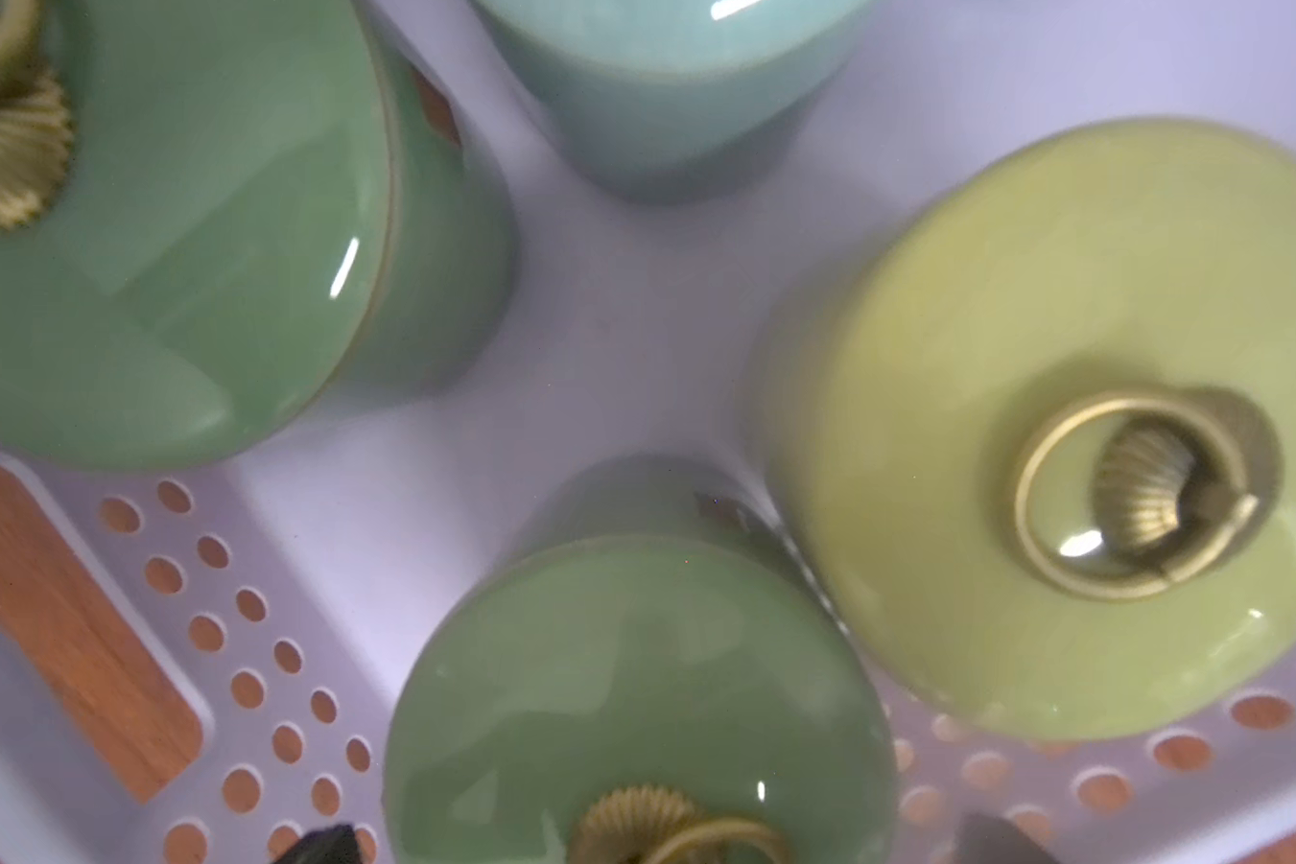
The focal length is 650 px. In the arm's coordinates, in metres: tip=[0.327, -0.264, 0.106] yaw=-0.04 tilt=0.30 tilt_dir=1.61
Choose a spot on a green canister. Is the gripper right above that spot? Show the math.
Green canister: at (637, 754)
Going straight down, the gripper lands at: (664, 843)
Error right in the image ≈ -0.004 m
Error up in the image ≈ 0.015 m
Image right, in the arm's axes = (cos(yaw), sin(yaw)) = (cos(-0.04), sin(-0.04)) = (0.999, -0.040)
Image up, in the arm's axes = (-sin(yaw), cos(yaw)) = (0.040, 0.999)
Move = error right × image right + error up × image up = -0.004 × (0.999, -0.040) + 0.015 × (0.040, 0.999) = (-0.003, 0.015) m
Goal = tip + move = (0.327, -0.264) + (-0.003, 0.015) = (0.324, -0.249) m
Length of the move = √((-0.003)² + 0.015²) = 0.015 m
Lined up (within 0.02 m)? 0.015 < 0.02, so yes
